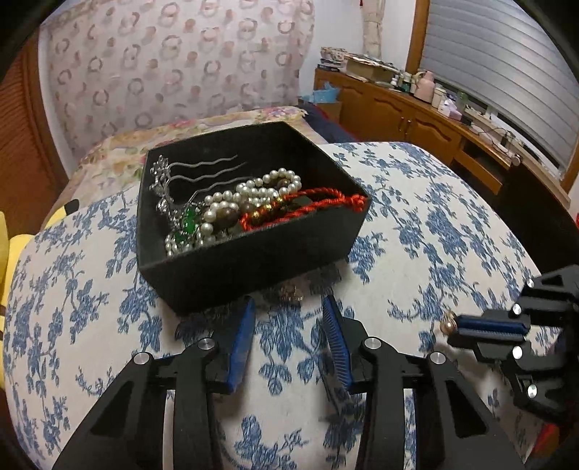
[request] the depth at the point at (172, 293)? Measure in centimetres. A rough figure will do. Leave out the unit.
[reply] 10
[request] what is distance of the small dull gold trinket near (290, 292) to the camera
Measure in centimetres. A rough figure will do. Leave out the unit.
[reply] 14
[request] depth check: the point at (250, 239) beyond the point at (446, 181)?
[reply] No
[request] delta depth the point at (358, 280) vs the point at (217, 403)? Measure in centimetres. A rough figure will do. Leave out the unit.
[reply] 6
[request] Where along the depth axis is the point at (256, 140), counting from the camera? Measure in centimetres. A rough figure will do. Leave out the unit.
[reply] 19
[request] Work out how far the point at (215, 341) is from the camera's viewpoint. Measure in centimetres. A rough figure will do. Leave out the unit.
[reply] 8
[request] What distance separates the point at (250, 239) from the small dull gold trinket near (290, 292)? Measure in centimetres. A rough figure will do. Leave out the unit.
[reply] 6
